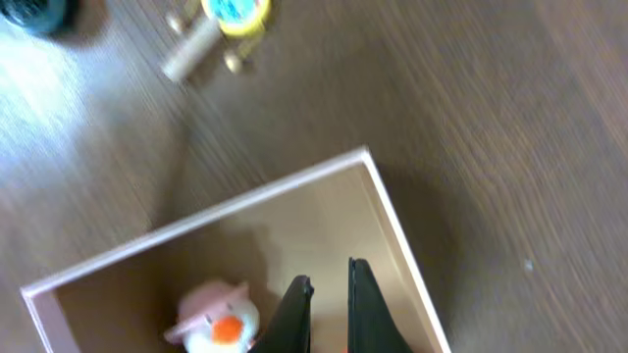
What's the range from the camera to point <133, 121>?
Options: 488 mm | 259 mm | 137 mm | 73 mm
Answer: 259 mm
Tell me how far into the scene point <505, 187> sits, measured from the camera.
Options: 28 mm | 57 mm | 238 mm | 117 mm
Answer: 238 mm
how far away is point <219, 247> from the camera in this shot
Options: 542 mm | 255 mm
Answer: 255 mm
Camera-to-point <248, 192> range?
Options: 537 mm | 253 mm
Answer: 253 mm
Looking at this photo, would you say point <53, 326> is nearer to the camera than point <531, 317>?
Options: No | Yes
Answer: Yes
Has point <615, 123> got more than 500 mm of space between it and the camera?
Options: Yes | No
Answer: No
Please determine how far apart point <133, 121> and point <505, 187> are.
Options: 297 mm | 489 mm
Answer: 297 mm
How far is point <615, 123> to point <248, 192>?
Options: 278 mm | 607 mm
Answer: 278 mm
